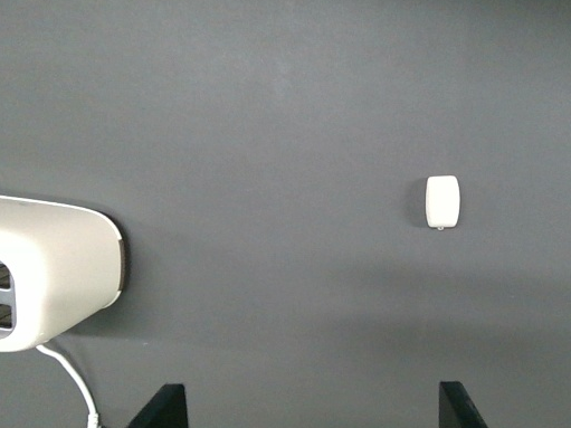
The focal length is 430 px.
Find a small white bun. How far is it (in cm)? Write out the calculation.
Position in the image: (441, 201)
Endpoints: (442, 176), (442, 229)
Size in pixels = 229 − 176 = 53 px
True size ≈ 6.4 cm
Depth = focal length × true size ÷ size in pixels = 430 × 6.4 ÷ 53 = 51.9 cm
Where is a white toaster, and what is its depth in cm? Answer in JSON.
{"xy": [43, 265], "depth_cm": 41.6}
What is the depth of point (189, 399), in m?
0.611
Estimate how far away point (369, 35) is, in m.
0.499
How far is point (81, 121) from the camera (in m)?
0.530
